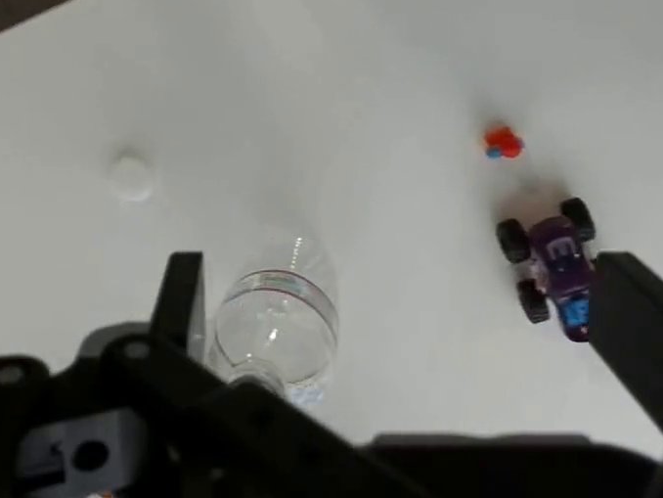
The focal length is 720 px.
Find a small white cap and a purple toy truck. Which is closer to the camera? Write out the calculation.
Small white cap: at (132, 177), depth ≈ 47.3 cm
Purple toy truck: at (558, 262), depth ≈ 41.0 cm
Depths: 41.0 < 47.3
Answer: purple toy truck
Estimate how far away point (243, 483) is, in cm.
8.5
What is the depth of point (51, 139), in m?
0.478
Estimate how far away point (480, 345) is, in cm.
46.7
